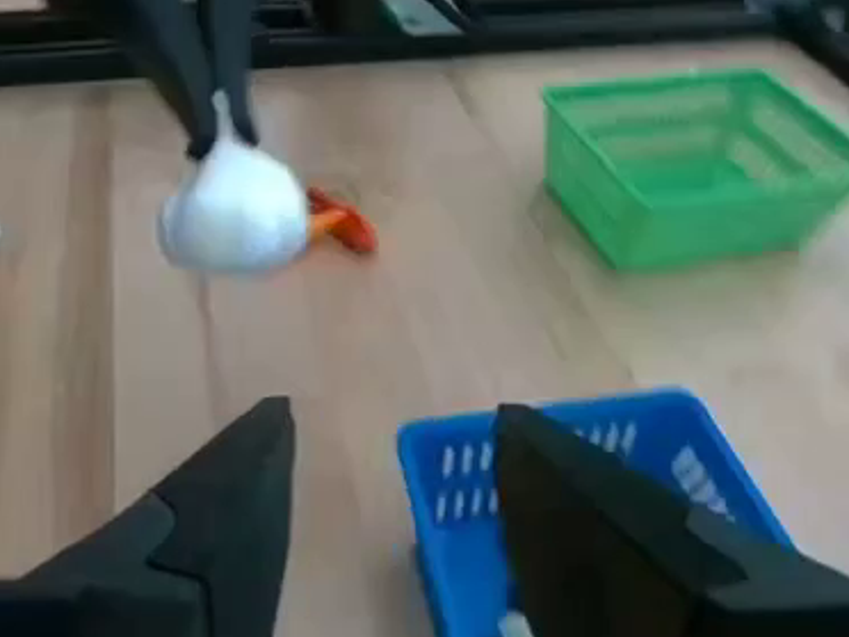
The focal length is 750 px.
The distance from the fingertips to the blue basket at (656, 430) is 0.198 m.
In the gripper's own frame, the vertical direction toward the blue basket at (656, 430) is down.
